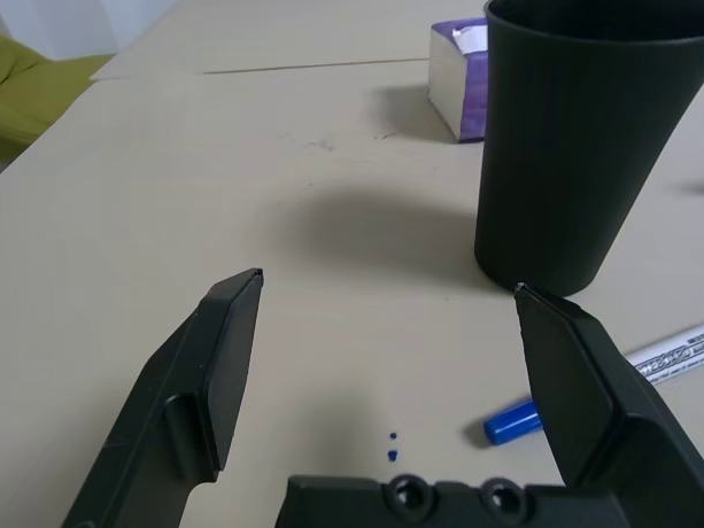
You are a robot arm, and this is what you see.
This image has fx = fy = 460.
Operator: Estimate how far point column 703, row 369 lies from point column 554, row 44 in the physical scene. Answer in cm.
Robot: 15.0 cm
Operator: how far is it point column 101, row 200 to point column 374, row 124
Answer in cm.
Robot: 21.7 cm
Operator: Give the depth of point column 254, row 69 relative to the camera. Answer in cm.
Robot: 48.3 cm
